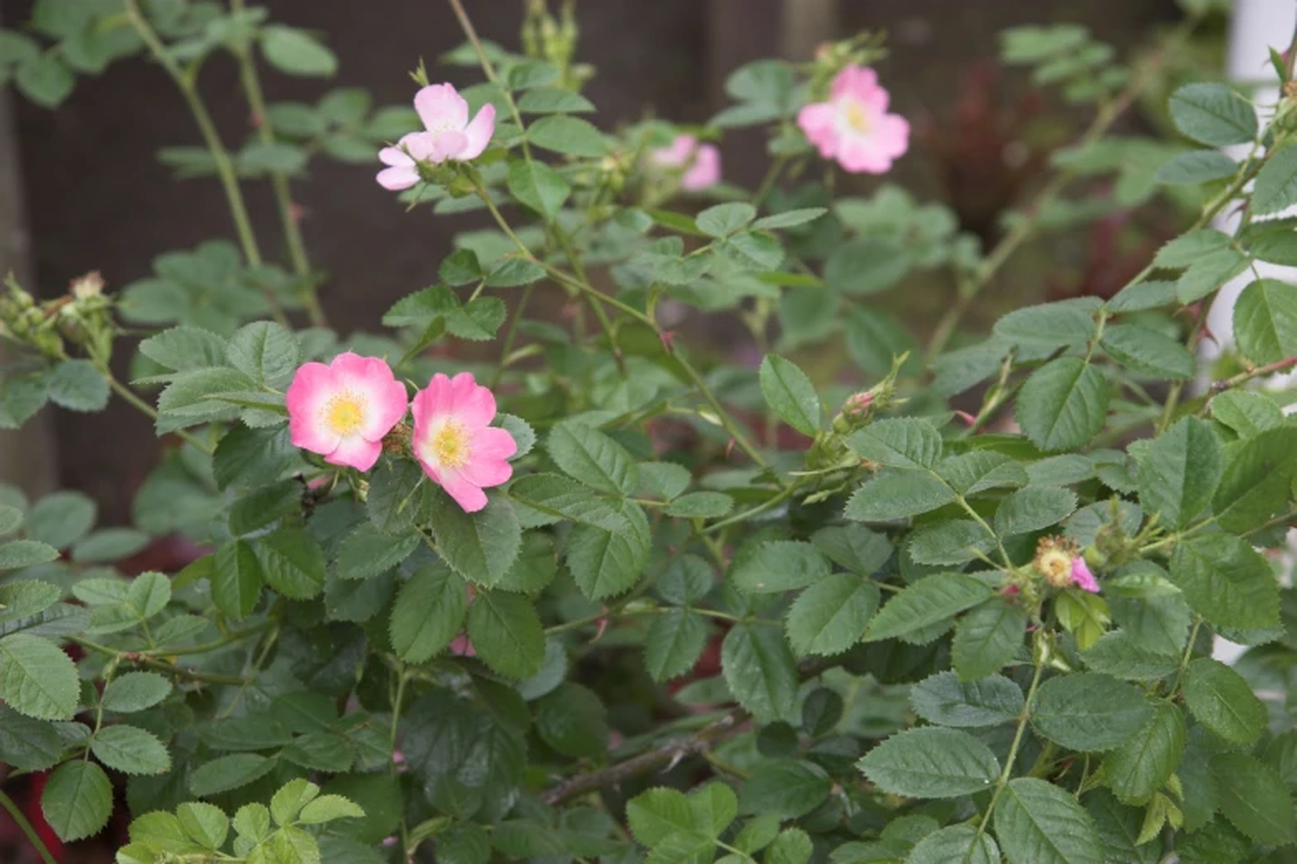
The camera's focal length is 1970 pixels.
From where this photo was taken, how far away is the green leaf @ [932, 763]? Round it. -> 57 cm
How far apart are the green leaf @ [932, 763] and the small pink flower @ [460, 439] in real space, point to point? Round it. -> 17 cm
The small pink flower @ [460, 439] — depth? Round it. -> 57 cm
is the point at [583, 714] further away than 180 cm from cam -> no
